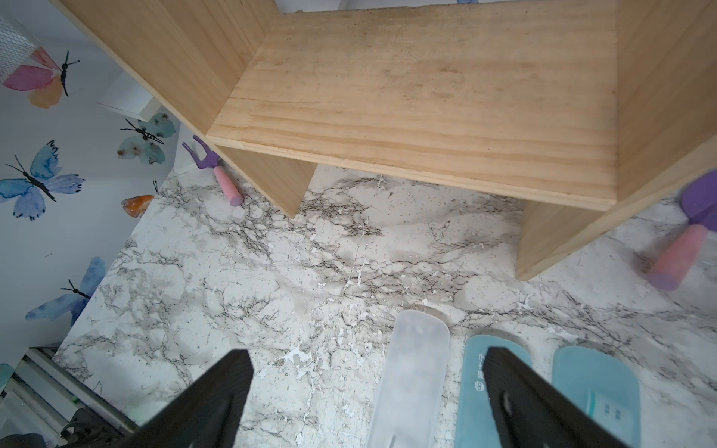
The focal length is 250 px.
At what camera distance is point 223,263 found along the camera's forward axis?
0.471 meters

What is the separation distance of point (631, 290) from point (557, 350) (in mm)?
121

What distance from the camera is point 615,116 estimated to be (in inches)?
7.21

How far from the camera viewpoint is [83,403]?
42.3 cm

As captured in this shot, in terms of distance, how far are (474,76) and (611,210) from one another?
5.65 inches

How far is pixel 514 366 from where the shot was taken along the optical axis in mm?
84

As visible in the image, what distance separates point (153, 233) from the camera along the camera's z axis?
541 millimetres

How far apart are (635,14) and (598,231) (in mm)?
153

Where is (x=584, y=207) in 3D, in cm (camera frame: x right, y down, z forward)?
(15.5, -1.0, 17.4)

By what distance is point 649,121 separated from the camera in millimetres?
150

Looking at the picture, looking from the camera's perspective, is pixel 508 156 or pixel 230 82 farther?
pixel 230 82

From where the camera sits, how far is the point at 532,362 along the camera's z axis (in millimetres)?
312

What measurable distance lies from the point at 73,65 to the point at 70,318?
48.5cm

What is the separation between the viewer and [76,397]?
43.1 cm

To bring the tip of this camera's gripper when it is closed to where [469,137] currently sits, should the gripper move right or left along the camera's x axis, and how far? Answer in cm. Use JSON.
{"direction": "right", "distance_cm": 8.8}

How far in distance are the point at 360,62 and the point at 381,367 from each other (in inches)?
14.06

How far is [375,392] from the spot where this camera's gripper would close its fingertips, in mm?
291

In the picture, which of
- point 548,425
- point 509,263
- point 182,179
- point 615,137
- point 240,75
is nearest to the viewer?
point 548,425

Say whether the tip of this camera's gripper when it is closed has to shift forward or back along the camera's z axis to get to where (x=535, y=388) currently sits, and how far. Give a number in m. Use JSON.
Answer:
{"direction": "back", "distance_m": 0.022}

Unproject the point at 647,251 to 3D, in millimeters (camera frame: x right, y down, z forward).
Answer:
(376, 36, 327)

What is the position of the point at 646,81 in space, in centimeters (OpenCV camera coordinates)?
(18.3, -8.4, 16.0)

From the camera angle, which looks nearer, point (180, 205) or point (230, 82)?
point (230, 82)

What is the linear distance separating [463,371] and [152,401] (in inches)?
18.87

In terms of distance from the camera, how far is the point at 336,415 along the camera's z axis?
1.105 ft

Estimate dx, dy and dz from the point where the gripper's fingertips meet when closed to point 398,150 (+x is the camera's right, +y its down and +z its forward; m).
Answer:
(0.032, -0.108, 0.120)

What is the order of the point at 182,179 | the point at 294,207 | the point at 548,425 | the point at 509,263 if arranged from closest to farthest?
1. the point at 548,425
2. the point at 509,263
3. the point at 294,207
4. the point at 182,179

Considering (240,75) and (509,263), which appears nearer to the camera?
(240,75)
